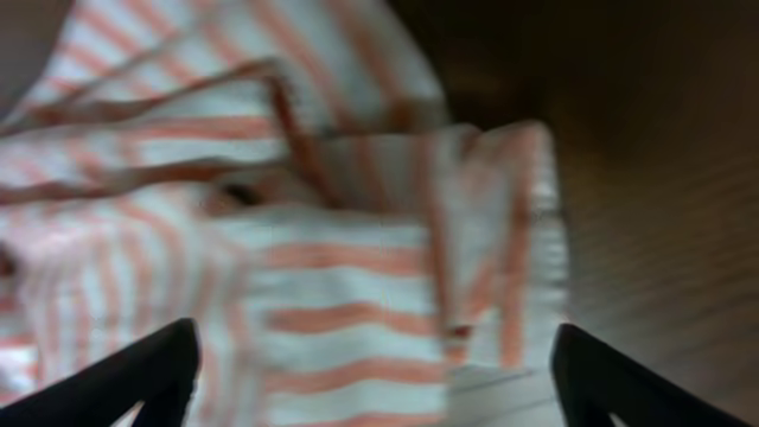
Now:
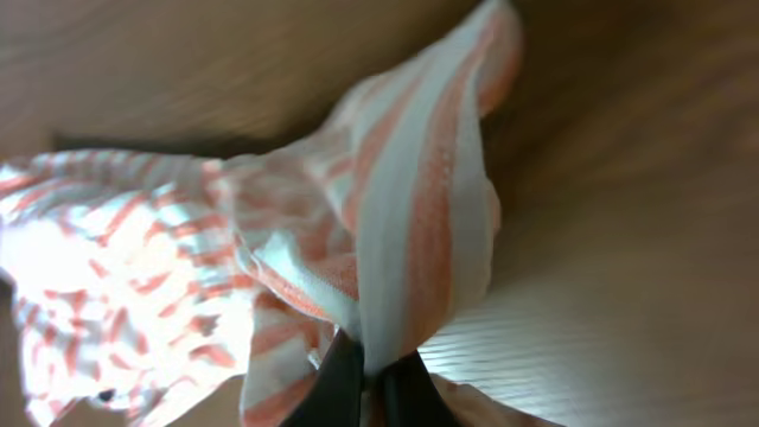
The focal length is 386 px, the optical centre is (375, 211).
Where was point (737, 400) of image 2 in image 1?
[740, 287]
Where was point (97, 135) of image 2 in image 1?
out of view
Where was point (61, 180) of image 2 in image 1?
out of view
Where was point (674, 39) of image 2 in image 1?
out of view
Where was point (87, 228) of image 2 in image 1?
out of view
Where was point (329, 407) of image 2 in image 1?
on the gripper
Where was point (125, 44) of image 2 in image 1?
out of view
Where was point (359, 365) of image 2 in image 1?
on the gripper
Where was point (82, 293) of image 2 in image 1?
out of view
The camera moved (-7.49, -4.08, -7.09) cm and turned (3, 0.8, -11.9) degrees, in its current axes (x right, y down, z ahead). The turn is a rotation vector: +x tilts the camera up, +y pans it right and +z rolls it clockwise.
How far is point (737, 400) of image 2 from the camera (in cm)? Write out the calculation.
Match in image 1: (740, 287)
Lens distortion: small
Corrected for the turn = (740, 287) rotated by (-3, -0.8, 11.9) degrees = (710, 381)
Shift in x = 710 − 737 = -27 px
Pixels from centre = 710 − 375 = 335 px
Depth = (focal length × move right − pixels from centre × move ahead) / shift = (386 × (-7.49) − 335 × (-7.09)) / (-27) = (-2891.14 − (-2375.15)) / (-27) = -515.99 / (-27) = 19.1 cm
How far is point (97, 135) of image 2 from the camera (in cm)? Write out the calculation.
Match in image 1: out of view, so can't triangulate
Estimated depth ≈ 33.1 cm
